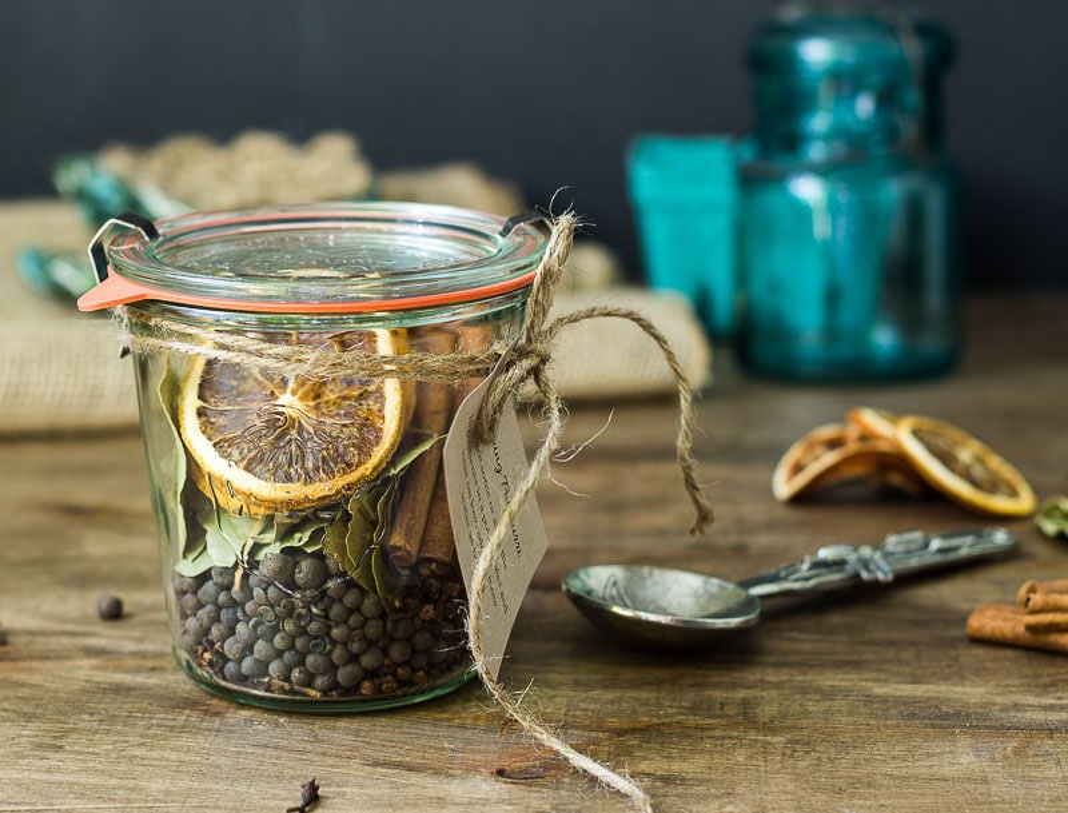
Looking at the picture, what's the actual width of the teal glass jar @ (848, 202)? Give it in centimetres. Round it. 9 centimetres
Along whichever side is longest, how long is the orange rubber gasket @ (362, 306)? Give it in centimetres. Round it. 11 centimetres
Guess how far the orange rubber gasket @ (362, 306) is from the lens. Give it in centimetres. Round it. 48 centimetres
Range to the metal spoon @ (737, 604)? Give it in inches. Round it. 22 inches
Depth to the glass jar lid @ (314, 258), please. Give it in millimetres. 527 millimetres
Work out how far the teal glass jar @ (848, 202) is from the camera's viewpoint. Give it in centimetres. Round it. 83 centimetres
